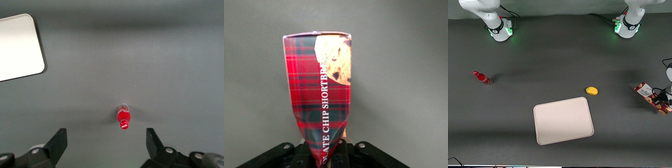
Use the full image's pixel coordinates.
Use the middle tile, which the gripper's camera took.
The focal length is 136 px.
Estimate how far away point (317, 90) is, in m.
0.079
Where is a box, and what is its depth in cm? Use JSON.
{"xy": [320, 105], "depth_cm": 8.0}
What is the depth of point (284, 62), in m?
0.235
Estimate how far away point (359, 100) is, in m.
0.246
